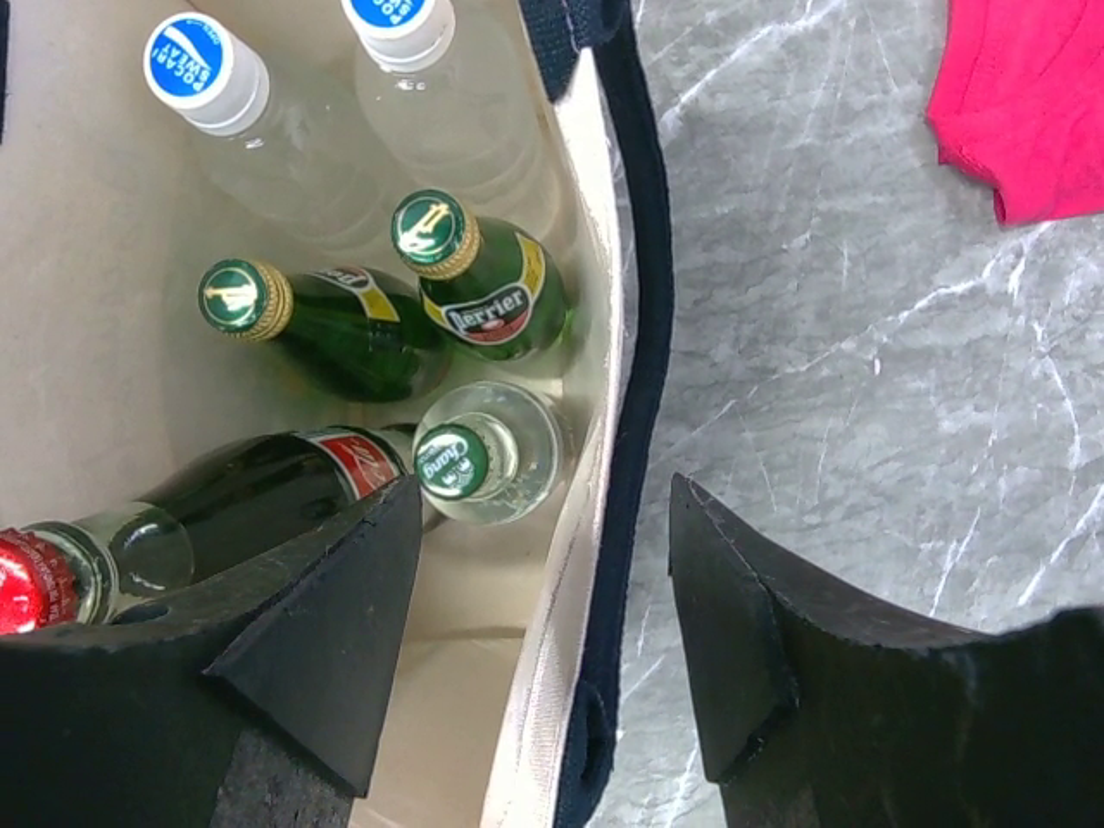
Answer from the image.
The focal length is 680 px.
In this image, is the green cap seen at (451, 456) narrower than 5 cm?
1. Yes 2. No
1
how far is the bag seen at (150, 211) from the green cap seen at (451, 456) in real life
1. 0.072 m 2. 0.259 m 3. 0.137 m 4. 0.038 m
3
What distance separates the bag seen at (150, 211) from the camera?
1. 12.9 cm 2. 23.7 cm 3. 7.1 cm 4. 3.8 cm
2
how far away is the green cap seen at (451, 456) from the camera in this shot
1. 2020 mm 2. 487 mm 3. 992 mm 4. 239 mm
4
